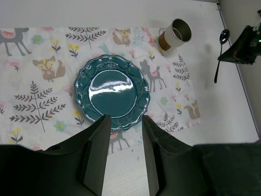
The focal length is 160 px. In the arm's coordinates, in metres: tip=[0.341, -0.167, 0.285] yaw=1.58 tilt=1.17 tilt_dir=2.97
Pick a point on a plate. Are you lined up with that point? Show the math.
Plate: pixel (112, 94)
Going straight down, the gripper lands at: (85, 131)
Error right in the picture ≈ 0.063 m
Error up in the picture ≈ 0.100 m
Picture right, in the arm's axes = (cos(yaw), sin(yaw)) = (cos(1.58), sin(1.58)) = (-0.009, 1.000)
Picture up, in the arm's axes = (-sin(yaw), cos(yaw)) = (-1.000, -0.009)
Move = error right * picture right + error up * picture up = 0.063 * (-0.009, 1.000) + 0.100 * (-1.000, -0.009) = (-0.101, 0.062) m
Target = tip + move = (0.341, -0.167) + (-0.101, 0.062) = (0.240, -0.105) m
Length of the move = sqrt((-0.101)^2 + 0.062^2) = 0.119 m
Lined up (within 0.02 m)? 0.119 >= 0.02, so no
